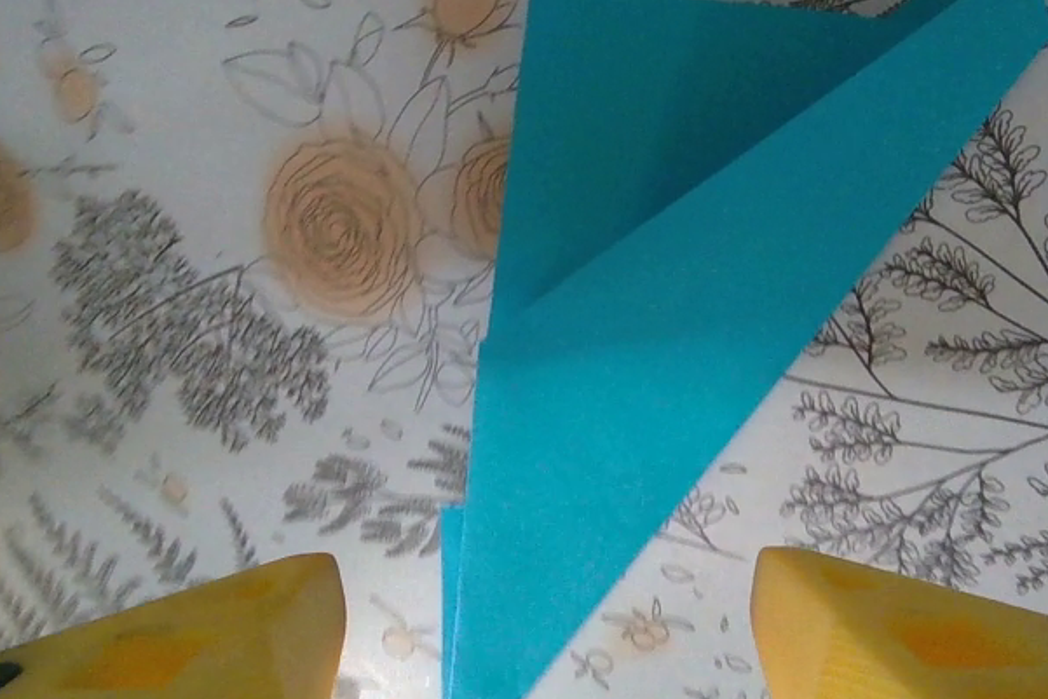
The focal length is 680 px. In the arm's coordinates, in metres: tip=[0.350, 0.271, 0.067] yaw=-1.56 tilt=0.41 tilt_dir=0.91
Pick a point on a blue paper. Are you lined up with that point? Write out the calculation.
Blue paper: pixel (618, 380)
Spot straight below the gripper: (614, 473)
Gap right in the picture ≈ 0.001 m
Gap up in the picture ≈ 0.020 m
Picture right, in the arm's axes = (cos(yaw), sin(yaw)) = (cos(-1.56), sin(-1.56)) = (0.011, -1.000)
Picture up, in the arm's axes = (-sin(yaw), cos(yaw)) = (1.000, 0.011)
Move = gap right × picture right + gap up × picture up = 0.001 × (0.011, -1.000) + 0.020 × (1.000, 0.011) = (0.020, -0.001) m
New position = tip + move = (0.350, 0.271) + (0.020, -0.001) = (0.370, 0.270) m
Distance to move = √(0.020² + (-0.001)²) = 0.02002 m
Lined up (within 0.02 m)? 0.02002 ≥ 0.02, so no
